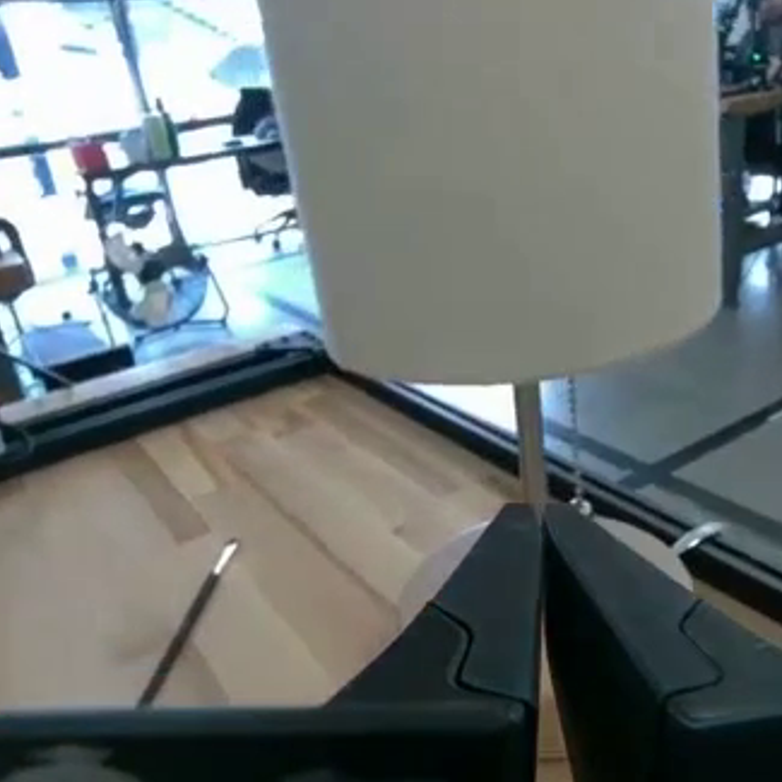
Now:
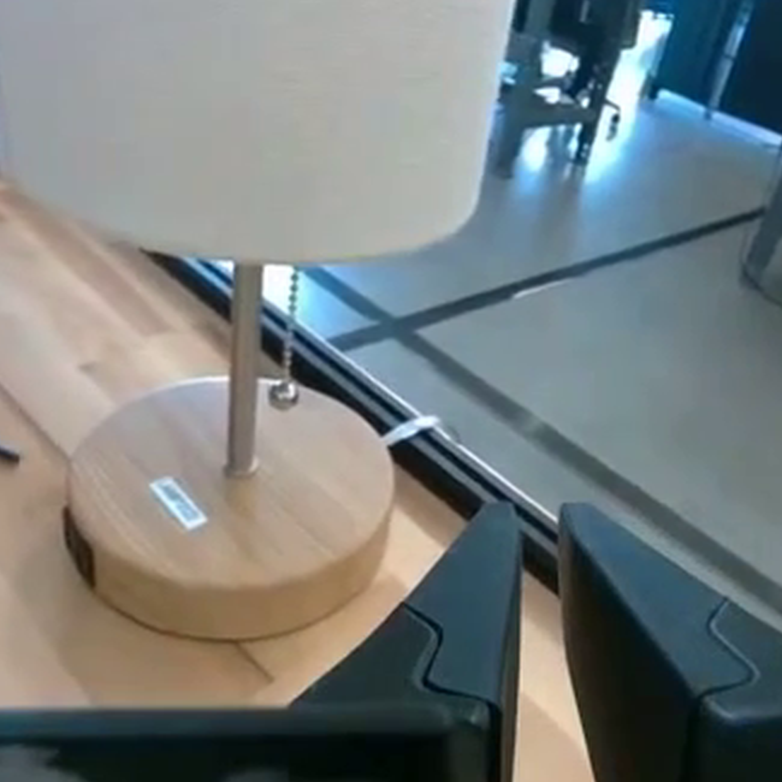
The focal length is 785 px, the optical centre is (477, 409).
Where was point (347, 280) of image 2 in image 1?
[601, 439]
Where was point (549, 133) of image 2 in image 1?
[769, 254]
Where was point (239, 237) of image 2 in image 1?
[531, 364]
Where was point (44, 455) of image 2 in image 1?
[374, 606]
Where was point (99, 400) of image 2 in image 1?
[411, 554]
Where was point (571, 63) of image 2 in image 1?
[775, 185]
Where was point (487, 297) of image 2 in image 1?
[739, 427]
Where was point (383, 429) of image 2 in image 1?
[671, 541]
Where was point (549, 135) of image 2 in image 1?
[769, 256]
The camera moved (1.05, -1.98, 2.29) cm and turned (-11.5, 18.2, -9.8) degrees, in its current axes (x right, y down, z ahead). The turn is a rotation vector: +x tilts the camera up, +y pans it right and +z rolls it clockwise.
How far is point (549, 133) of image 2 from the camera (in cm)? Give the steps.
Match in image 1: (769, 254)
Lens distortion: small
Corrected for the turn = (769, 254) rotated by (11.5, -18.2, 9.8) degrees = (551, 130)
Shift in y = 130 - 133 = -3 px, too small to triangulate
Depth ≈ 386.1 cm
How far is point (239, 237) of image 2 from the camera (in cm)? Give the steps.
Match in image 1: (531, 364)
Lens distortion: small
Corrected for the turn = (531, 364) rotated by (11.5, -18.2, 9.8) degrees = (297, 186)
Shift in x = 297 - 239 = 58 px
Pixels from centre = 297 - 477 = -180 px
Depth = (focal length * move right - pixels from centre * move ahead) / shift = (785 * 1.05 - (-180) * 2.29) / 58 = (824.25 - (-412.2)) / 58 = 1236.45 / 58 = 21.3 cm
